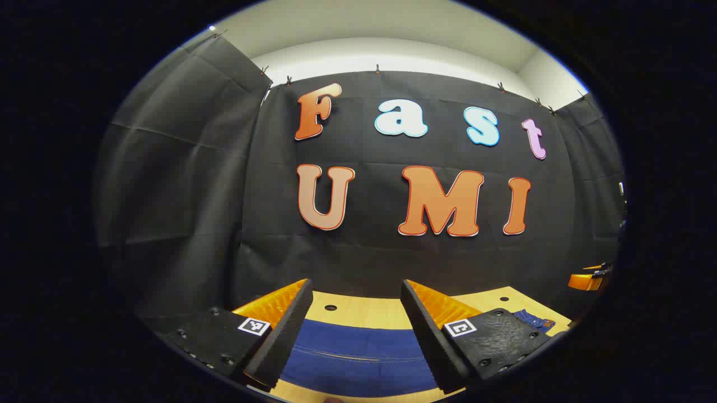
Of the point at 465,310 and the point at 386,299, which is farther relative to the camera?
the point at 386,299

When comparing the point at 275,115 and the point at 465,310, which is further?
the point at 275,115

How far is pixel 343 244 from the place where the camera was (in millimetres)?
866

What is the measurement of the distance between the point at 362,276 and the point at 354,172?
59.6 centimetres

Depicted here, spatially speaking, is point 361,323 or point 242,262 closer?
point 361,323

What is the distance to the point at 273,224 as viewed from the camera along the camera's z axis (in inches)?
34.73

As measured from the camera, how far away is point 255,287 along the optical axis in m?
0.782

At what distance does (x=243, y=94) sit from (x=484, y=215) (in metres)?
1.520

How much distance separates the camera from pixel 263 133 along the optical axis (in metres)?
0.890

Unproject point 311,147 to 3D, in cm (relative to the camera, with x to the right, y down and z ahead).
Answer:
(-23.7, -33.1, 86.1)

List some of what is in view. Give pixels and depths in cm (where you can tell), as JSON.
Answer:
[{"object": "light wooden table", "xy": [358, 308], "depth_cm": 72.1}, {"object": "jeans", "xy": [534, 320]}]

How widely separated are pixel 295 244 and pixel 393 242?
1.689ft

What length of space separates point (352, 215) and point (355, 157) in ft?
1.029

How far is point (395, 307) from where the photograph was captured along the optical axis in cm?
72.6

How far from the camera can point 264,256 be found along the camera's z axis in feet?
2.787

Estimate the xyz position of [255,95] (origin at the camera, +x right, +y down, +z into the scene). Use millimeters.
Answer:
(-648, -784, 806)

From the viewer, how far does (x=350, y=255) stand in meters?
0.865

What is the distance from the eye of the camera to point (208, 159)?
2.010 feet
